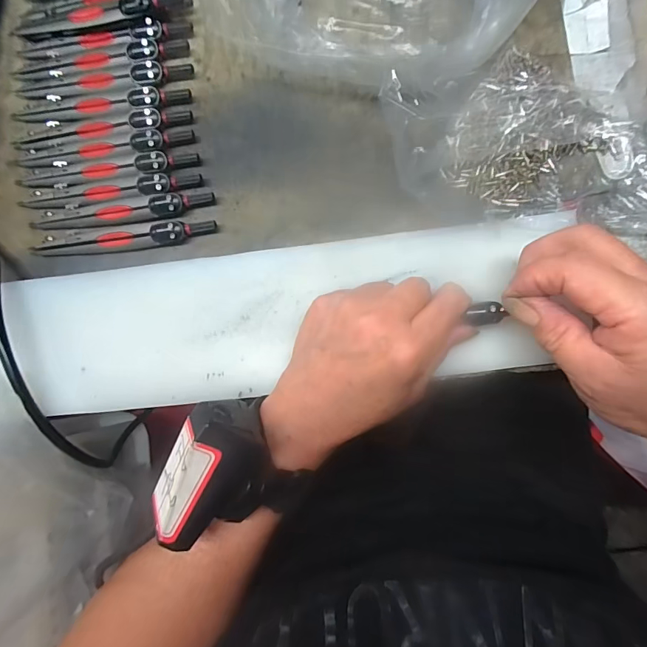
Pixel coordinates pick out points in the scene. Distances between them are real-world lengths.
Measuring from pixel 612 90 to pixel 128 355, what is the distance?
36.3cm

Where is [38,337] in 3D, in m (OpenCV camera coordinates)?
(-0.187, 0.009, 0.273)

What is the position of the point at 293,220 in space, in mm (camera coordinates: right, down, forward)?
(-20, -70, 282)

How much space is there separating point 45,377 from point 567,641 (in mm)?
319

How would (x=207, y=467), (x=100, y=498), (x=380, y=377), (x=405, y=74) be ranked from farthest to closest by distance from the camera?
(x=100, y=498) > (x=405, y=74) > (x=380, y=377) > (x=207, y=467)

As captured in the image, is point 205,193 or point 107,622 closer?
point 107,622

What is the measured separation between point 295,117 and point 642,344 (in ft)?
0.80

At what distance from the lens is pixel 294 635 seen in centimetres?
18.4

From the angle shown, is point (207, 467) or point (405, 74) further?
point (405, 74)

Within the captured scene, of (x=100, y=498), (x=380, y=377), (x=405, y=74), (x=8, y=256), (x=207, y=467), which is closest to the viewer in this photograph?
(x=207, y=467)

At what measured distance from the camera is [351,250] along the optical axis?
0.860 ft

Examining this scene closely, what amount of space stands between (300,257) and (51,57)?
0.24 meters

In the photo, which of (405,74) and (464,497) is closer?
(405,74)

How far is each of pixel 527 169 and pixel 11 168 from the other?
359mm

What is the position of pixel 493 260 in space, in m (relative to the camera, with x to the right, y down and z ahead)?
(0.103, -0.038, 0.251)

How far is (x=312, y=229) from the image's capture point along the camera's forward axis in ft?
0.92

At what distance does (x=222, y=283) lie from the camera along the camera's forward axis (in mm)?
269

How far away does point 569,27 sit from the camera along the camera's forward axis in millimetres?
275

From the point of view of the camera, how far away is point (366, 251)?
263mm

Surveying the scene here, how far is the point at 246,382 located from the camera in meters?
0.27

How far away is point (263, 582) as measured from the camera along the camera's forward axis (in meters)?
0.22

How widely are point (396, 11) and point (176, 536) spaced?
351 millimetres

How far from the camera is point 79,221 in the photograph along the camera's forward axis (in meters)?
0.28
